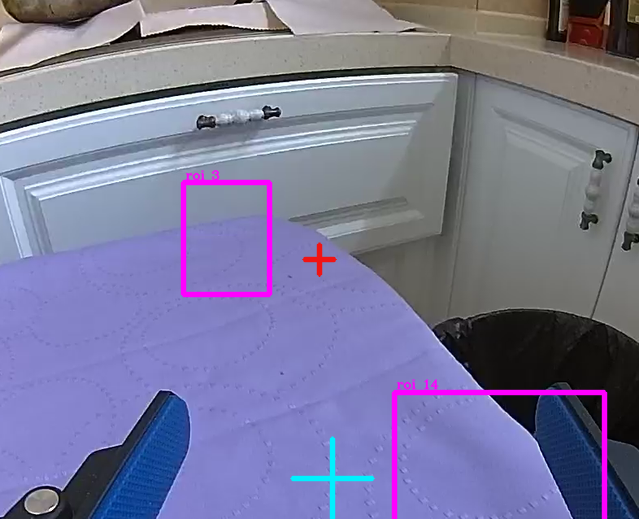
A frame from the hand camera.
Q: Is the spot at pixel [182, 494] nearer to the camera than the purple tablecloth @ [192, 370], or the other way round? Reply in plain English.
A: The spot at pixel [182, 494], by the look of it.
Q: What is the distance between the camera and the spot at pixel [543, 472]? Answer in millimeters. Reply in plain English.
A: 239 millimeters from the camera.
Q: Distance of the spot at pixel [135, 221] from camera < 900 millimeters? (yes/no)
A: Yes.
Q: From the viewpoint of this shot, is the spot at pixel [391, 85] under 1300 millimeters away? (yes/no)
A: Yes.
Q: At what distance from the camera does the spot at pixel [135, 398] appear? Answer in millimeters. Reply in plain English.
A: That's 305 millimeters.
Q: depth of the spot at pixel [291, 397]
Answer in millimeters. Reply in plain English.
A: About 307 millimeters.
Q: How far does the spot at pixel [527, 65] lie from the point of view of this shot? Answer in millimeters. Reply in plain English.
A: The camera is 657 millimeters from the spot at pixel [527, 65].
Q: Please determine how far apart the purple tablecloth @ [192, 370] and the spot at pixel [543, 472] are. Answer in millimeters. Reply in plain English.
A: They're about 233 millimeters apart.
